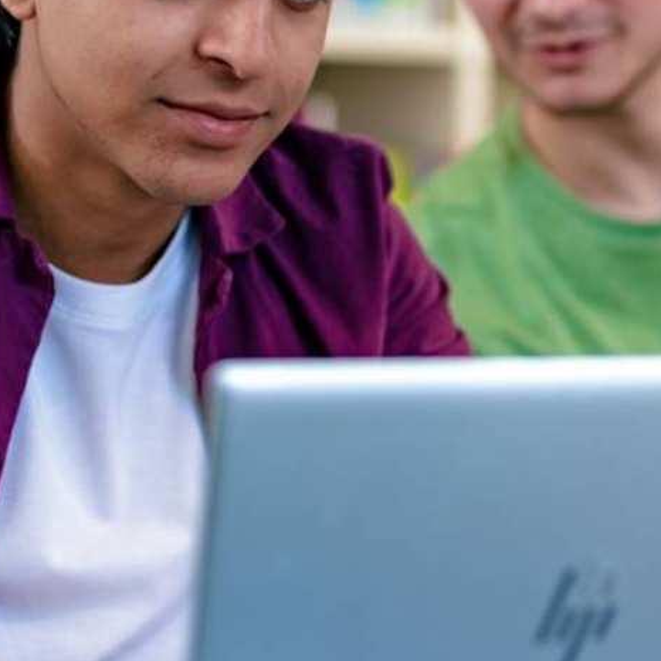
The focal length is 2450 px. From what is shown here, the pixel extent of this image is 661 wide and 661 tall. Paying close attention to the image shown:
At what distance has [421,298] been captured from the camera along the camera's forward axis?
1744 mm

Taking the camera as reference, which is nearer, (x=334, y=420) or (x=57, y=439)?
(x=334, y=420)

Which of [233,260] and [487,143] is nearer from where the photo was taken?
[233,260]

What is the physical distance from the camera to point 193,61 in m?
1.41

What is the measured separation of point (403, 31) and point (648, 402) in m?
2.25

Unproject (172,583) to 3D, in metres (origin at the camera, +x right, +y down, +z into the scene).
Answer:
(-0.10, 0.16, 1.54)

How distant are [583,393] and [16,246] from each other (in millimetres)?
686

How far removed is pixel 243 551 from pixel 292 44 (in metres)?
0.67

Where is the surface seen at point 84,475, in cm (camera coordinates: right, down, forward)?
(-15, 9, 153)

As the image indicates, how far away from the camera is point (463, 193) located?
7.69 ft

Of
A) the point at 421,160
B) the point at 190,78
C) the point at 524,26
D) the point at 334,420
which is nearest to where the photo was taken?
the point at 334,420

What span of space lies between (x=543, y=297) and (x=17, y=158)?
83 centimetres

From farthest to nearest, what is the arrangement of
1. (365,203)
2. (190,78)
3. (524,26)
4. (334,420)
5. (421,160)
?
(421,160), (524,26), (365,203), (190,78), (334,420)

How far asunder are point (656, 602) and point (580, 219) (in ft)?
4.65

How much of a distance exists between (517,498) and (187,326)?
2.47ft

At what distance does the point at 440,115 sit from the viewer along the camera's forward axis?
3168 mm

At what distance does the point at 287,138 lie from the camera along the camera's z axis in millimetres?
1707

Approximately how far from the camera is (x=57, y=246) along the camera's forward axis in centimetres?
154

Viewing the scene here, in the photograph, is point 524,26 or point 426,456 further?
point 524,26

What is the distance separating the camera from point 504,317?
7.40 feet

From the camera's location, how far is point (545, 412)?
0.85m

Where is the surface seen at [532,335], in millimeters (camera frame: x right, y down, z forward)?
(184, 5, 2235)

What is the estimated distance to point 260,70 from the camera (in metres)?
1.41
